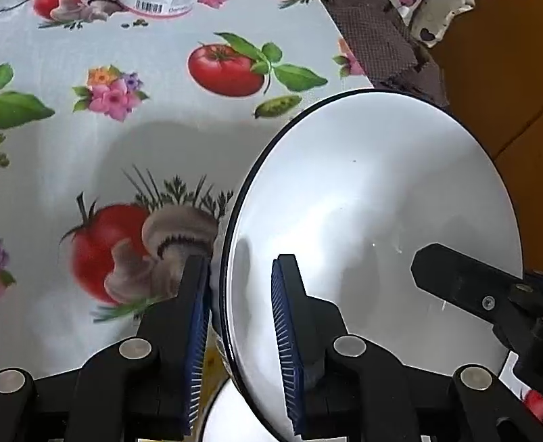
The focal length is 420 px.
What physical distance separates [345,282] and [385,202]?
0.119 ft

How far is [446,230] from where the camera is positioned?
0.160 metres

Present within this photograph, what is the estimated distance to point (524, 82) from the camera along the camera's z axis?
0.776 meters

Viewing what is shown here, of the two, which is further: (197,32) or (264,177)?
(197,32)

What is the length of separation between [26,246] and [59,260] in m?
0.023

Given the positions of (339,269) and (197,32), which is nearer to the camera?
(339,269)

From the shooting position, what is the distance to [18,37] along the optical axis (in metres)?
0.274

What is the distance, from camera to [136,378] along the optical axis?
7.5 cm

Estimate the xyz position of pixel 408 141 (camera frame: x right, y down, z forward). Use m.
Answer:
(0.052, -0.029, 0.149)

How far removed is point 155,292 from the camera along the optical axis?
0.778 feet

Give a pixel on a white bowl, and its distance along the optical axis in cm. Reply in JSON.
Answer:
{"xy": [367, 223], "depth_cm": 16.8}

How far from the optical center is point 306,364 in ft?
0.260

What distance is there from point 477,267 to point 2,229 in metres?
0.247

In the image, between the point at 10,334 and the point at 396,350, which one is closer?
the point at 396,350

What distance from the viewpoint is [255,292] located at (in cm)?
13.9

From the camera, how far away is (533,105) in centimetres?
77.7

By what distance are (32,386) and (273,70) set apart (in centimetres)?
34.4

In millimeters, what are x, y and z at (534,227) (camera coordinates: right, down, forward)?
(639, 39, 866)
